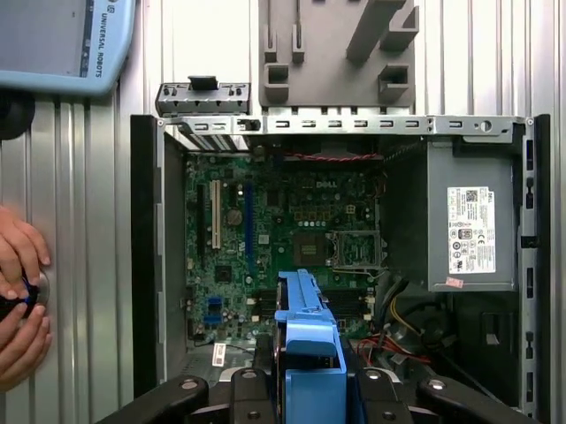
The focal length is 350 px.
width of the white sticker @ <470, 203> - 0.042 m
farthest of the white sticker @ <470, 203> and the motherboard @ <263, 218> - the motherboard
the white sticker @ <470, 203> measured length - 0.077 m
